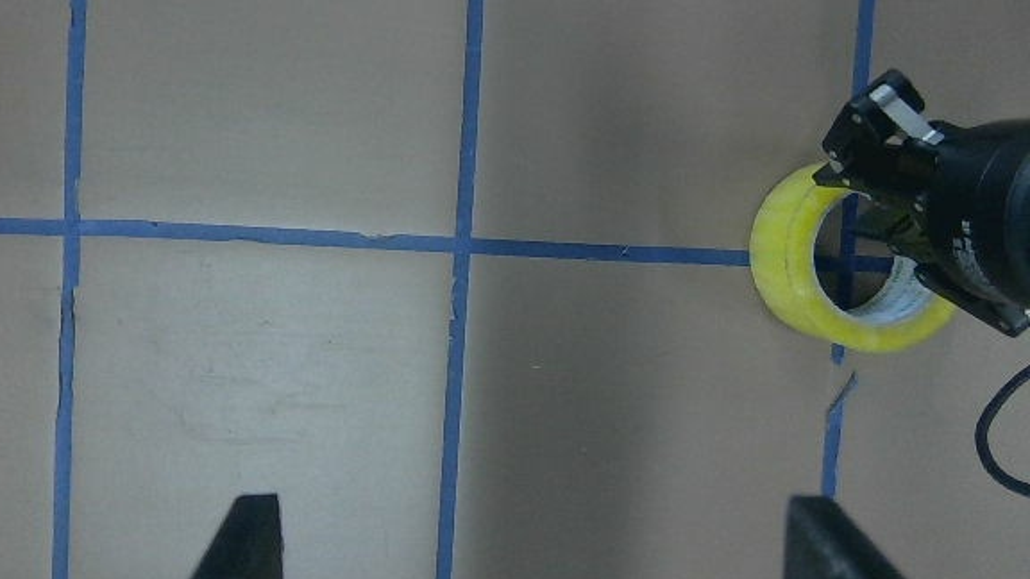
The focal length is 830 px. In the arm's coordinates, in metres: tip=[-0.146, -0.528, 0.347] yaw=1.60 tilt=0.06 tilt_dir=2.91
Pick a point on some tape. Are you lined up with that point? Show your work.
Tape: pixel (905, 311)
Going straight down, the gripper lands at: (475, 280)
Error right in the image ~ 0.250 m
Error up in the image ~ -0.016 m
Image right, in the arm's axes = (cos(yaw), sin(yaw)) = (cos(1.60), sin(1.60)) = (-0.029, 1.000)
Image up, in the arm's axes = (-sin(yaw), cos(yaw)) = (-1.000, -0.029)
Move = error right * image right + error up * image up = 0.250 * (-0.029, 1.000) + (-0.016) * (-1.000, -0.029) = (0.009, 0.250) m
New position = tip + move = (-0.146, -0.528) + (0.009, 0.250) = (-0.137, -0.278) m
Distance to move = sqrt(0.009**2 + 0.250**2) = 0.250 m
Lined up (within 0.02 m)? 0.250 >= 0.02, so no
